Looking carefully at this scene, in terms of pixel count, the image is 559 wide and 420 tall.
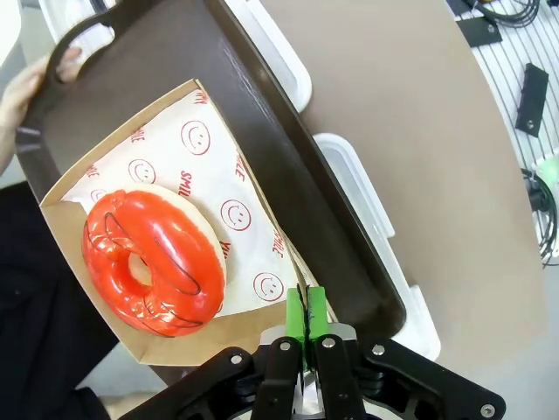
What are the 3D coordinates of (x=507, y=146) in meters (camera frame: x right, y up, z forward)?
(0.359, 0.106, 0.399)

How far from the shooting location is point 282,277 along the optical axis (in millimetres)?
169

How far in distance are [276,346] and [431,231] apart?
0.431 m

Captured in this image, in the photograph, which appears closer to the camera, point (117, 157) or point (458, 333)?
point (117, 157)

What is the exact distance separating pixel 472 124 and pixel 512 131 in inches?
8.64

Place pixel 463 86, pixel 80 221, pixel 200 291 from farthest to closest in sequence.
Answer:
1. pixel 463 86
2. pixel 80 221
3. pixel 200 291

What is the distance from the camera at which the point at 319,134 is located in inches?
16.67

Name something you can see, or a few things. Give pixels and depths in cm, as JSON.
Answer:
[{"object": "smiley-printed paper liner", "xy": [223, 187], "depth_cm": 15.4}, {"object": "boat", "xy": [210, 336], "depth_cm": 19.0}]

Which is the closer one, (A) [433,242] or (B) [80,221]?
(B) [80,221]

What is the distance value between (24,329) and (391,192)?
24.76 inches

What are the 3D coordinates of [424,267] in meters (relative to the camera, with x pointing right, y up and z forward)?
(0.238, -0.087, 0.478)

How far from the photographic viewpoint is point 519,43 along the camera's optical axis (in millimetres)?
451

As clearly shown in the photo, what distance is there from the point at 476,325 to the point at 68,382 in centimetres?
75.6

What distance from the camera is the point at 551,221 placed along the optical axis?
0.512m

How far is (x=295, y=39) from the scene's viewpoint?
0.411m

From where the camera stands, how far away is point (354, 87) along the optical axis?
1.375 ft

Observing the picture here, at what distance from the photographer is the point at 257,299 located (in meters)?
0.176

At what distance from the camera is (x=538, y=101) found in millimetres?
464
